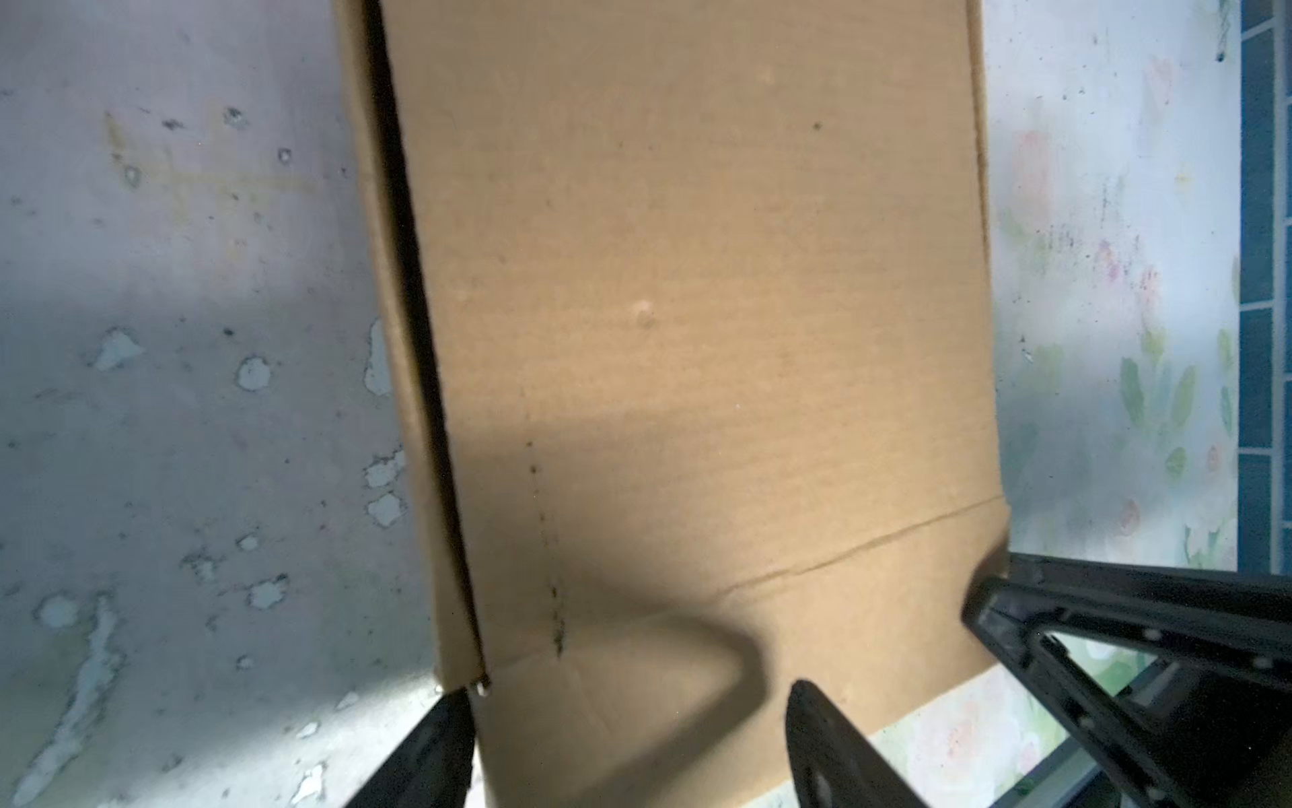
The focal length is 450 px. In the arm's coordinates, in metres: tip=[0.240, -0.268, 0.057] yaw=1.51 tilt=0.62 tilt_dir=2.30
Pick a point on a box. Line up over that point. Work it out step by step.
Box: at (675, 194)
Spot straight below the gripper: (624, 704)
Gap right in the image: about 0.008 m
Gap up in the image: about 0.096 m
Image right, in the arm's axes = (cos(yaw), sin(yaw)) = (cos(1.51), sin(1.51)) = (0.061, 0.998)
Image up, in the arm's axes = (-sin(yaw), cos(yaw)) = (-0.998, 0.061)
Move = gap right * image right + gap up * image up = 0.008 * (0.061, 0.998) + 0.096 * (-0.998, 0.061) = (-0.095, 0.014) m
New position = tip + move = (0.240, -0.268) + (-0.095, 0.014) = (0.145, -0.254) m
Distance to move = sqrt((-0.095)^2 + 0.014^2) = 0.096 m
Lined up to begin with (within 0.02 m)? 0.096 >= 0.02, so no
